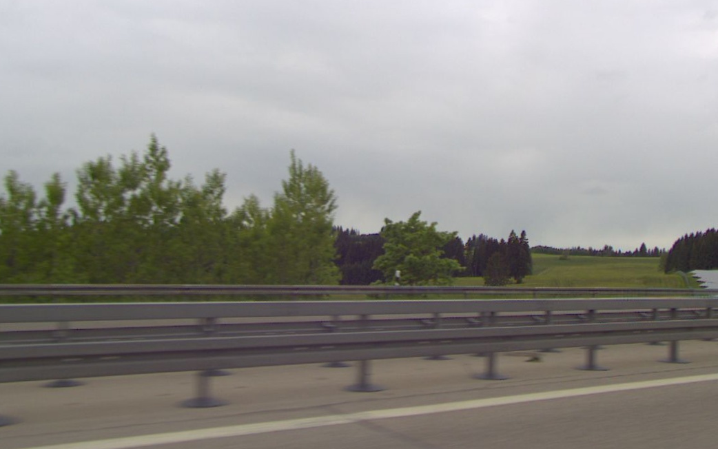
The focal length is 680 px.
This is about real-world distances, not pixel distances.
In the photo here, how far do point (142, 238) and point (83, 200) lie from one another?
2.67 m

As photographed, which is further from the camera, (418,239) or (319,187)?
(418,239)

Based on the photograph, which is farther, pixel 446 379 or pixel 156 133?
pixel 156 133

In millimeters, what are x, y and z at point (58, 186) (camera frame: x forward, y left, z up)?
(24985, 11125, 1342)

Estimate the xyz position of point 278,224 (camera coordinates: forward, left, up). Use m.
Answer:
(29.62, 3.57, 0.00)

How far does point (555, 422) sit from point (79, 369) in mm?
4388

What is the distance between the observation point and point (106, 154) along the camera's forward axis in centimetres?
2635

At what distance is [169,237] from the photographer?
26.7 metres

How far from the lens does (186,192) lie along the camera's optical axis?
90.7 ft

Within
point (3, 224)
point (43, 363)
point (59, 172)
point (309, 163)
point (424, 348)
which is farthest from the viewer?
point (309, 163)

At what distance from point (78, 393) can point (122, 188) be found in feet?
64.1

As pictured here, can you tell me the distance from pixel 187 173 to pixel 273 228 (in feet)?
14.2

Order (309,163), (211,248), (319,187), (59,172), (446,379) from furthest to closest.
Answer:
(309,163) → (319,187) → (211,248) → (59,172) → (446,379)

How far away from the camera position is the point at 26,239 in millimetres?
24878

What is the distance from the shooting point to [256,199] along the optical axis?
32.8 metres

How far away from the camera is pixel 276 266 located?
3012 centimetres

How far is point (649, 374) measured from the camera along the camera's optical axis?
30.8ft

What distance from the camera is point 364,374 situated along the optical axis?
907cm

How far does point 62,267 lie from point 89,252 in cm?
276

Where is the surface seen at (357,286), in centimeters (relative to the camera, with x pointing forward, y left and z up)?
(2553, 5, -227)

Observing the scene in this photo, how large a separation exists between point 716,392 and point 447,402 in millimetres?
3514

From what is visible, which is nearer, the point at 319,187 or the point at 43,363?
the point at 43,363

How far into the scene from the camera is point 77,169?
2654cm
